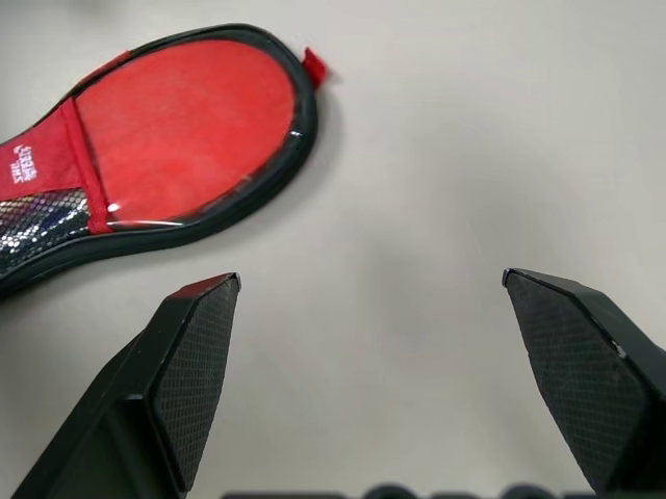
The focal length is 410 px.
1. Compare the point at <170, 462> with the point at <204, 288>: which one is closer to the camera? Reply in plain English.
The nearer one is the point at <170, 462>.
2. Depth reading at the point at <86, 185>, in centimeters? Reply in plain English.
Approximately 25.2 cm.
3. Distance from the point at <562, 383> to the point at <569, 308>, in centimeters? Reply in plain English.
Around 1.5 cm, point to point.
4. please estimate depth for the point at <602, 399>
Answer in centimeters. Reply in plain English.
Looks like 6.7 cm.
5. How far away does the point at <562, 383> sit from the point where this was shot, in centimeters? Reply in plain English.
About 7.9 cm from the camera.
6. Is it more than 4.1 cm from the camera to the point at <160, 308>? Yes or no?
yes
